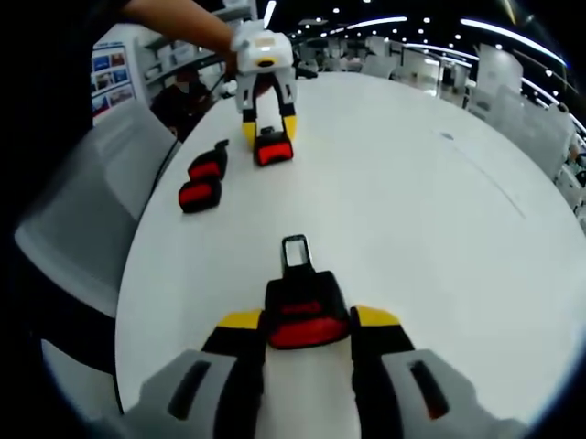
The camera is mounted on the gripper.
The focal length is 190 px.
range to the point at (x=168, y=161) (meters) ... 0.339
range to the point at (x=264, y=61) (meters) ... 0.186
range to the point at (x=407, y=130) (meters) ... 0.325
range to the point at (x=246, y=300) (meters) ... 0.136
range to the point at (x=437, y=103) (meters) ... 0.569
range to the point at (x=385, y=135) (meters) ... 0.303
